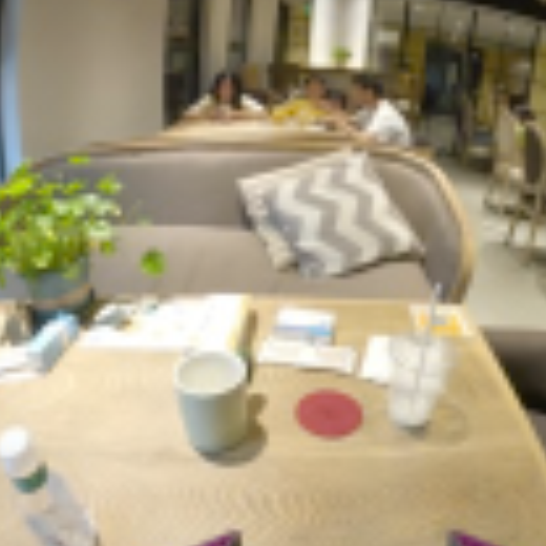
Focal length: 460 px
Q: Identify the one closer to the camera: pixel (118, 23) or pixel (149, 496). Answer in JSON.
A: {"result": "pixel (149, 496)"}
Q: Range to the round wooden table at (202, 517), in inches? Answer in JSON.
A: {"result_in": 17.4}
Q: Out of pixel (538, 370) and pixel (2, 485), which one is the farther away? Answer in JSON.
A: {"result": "pixel (538, 370)"}
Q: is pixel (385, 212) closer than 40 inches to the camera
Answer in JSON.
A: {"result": false}
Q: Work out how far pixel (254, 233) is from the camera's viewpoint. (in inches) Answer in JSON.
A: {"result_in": 64.7}
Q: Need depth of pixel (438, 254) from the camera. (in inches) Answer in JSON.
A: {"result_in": 54.1}
